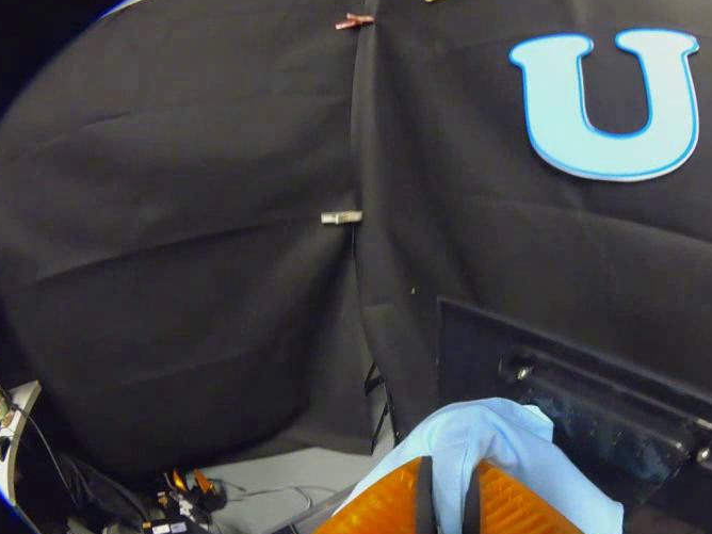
Q1. Depth of the point at 468,146 from the viewer? Answer in a sentence.
A1. That's 625 mm.

Q2. Is the booth wall at 189,239 more than 400 mm from where the picture was taken? Yes or no?
A2. yes

Q3. How far apart, point to point, are the point at 215,462 and the booth wall at 189,239? Tell me briefly.
A3. Looks like 1059 mm.

Q4. Please identify which of the point at 490,192 and the point at 215,462 is nearest the camera. Answer in a sentence.
A4. It's the point at 490,192.

Q5. At what distance from the camera does the point at 230,133 appear? Tell me briefly.
A5. Roughly 749 mm.

Q6. Distance between the point at 230,133 and the point at 490,192 please
Tell me briefly.
A6. Approximately 634 mm.

Q7. Which is farther out, the point at 566,70 or the point at 473,473? Answer in a sentence.
A7. I'd go with the point at 566,70.

Q8. Tell me the distance between the camera and the point at 473,162. Tell me briefly.
A8. Maybe 622 mm.

